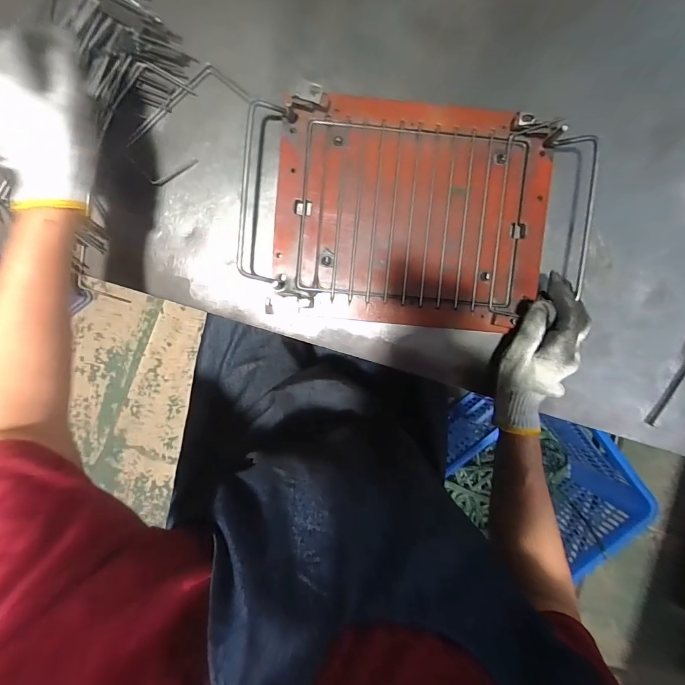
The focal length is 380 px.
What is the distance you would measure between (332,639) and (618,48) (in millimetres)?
637

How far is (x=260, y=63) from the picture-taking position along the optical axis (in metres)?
0.42

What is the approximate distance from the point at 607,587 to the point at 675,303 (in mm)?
1091

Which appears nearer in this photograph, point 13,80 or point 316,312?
point 13,80

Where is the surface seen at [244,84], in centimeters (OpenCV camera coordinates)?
(-11.0, -28.8, 42.0)

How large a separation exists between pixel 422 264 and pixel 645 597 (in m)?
1.31

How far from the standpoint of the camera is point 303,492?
28.6cm

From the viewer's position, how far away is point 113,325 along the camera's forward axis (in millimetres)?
1129

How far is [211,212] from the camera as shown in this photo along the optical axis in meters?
0.43

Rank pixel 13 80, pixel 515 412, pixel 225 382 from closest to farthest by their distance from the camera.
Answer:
1. pixel 13 80
2. pixel 515 412
3. pixel 225 382

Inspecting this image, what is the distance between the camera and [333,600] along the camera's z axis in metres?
0.22

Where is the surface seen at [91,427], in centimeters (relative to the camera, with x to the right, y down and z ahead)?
(-75.6, 25.7, 113.3)

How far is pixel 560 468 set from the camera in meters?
1.05

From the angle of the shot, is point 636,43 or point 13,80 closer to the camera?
point 13,80

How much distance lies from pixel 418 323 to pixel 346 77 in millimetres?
285

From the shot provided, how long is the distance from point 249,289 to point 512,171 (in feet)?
1.06

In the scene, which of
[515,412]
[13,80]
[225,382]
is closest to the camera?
[13,80]

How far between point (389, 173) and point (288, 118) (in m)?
0.13

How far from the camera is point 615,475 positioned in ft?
2.96

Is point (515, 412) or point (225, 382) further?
point (225, 382)

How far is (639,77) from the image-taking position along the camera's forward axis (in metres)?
0.43

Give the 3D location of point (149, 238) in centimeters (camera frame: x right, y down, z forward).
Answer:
(-22.2, -12.0, 43.3)

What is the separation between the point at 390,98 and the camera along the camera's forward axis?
415 millimetres
